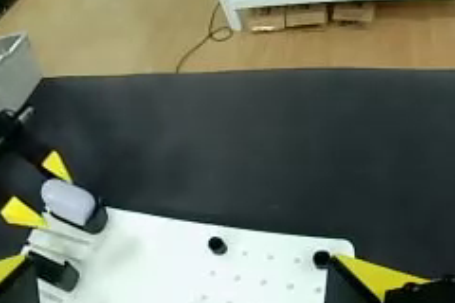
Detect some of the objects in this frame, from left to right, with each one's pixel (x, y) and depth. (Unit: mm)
1. cardboard box: [258, 19], 1800 mm
2. cardboard box: [302, 16], 1679 mm
3. cardboard box: [344, 12], 1590 mm

